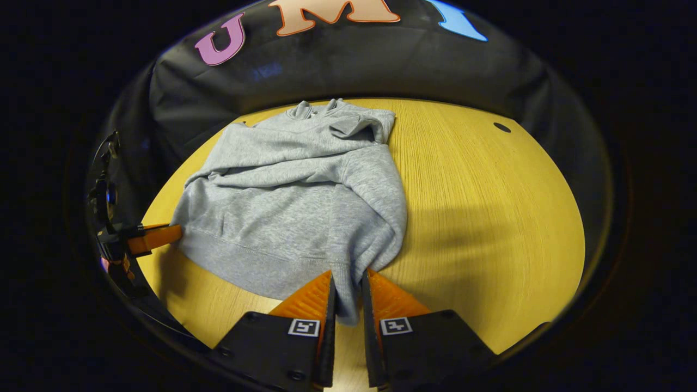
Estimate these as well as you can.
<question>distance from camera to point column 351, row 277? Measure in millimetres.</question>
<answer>Depth: 130 mm.</answer>
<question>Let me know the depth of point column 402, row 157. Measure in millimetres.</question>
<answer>Its depth is about 245 mm.</answer>
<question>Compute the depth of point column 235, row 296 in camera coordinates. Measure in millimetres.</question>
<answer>The depth is 132 mm.</answer>
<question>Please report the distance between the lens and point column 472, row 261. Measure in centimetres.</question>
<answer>Depth: 13.1 cm.</answer>
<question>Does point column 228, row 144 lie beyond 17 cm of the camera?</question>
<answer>Yes.</answer>
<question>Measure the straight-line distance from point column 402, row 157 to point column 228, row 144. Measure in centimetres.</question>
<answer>33.5 cm or so.</answer>
